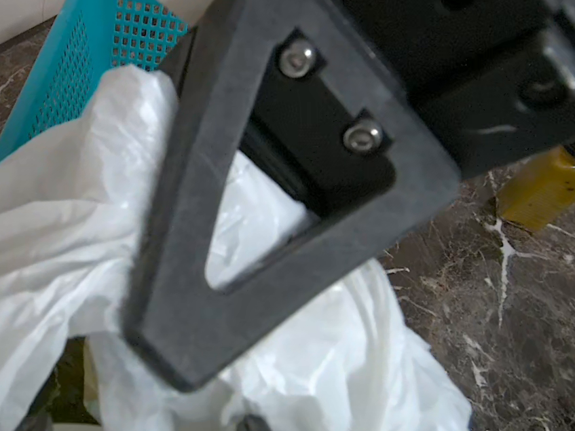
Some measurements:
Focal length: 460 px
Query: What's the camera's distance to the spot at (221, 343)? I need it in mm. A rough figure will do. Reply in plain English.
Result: The camera is 82 mm from the spot at (221, 343).
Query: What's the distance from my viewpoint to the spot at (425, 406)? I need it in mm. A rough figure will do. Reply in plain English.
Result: The camera is 113 mm from the spot at (425, 406).
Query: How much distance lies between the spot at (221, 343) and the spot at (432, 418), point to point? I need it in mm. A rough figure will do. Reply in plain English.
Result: About 53 mm.
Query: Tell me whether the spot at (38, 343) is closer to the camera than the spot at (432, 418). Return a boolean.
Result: true
